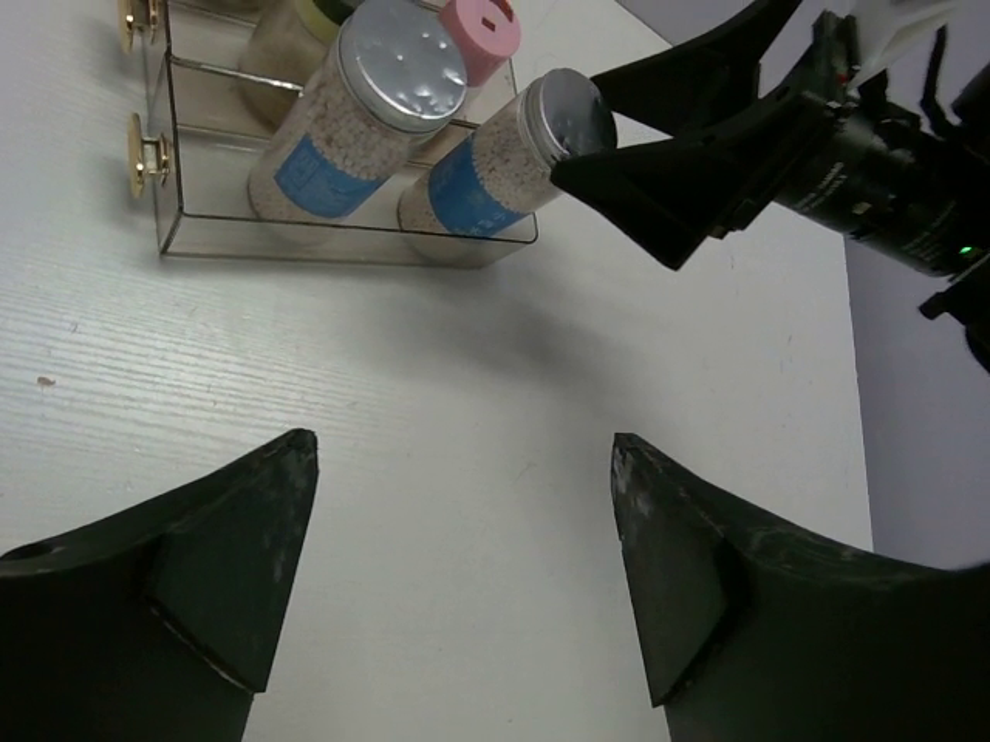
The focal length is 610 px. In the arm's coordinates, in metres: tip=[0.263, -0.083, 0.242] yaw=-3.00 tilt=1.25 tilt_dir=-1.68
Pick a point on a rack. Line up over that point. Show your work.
Rack: pixel (201, 232)
Where the gripper would land: (219, 502)
Gap right in the image ≈ -0.035 m
Gap up in the image ≈ 0.130 m
Image right, in the arm's axes = (cos(yaw), sin(yaw)) = (cos(-3.00), sin(-3.00)) = (-0.990, -0.141)
Image up, in the arm's axes = (-sin(yaw), cos(yaw)) = (0.141, -0.990)
Move = gap right × image right + gap up × image up = -0.035 × (-0.990, -0.141) + 0.130 × (0.141, -0.990) = (0.053, -0.124) m
Target = tip + move = (0.263, -0.083) + (0.053, -0.124) = (0.316, -0.207) m
Distance to move = √(0.053² + (-0.124)²) = 0.135 m
Lined up already (within 0.02 m)? 0.135 ≥ 0.02, so no
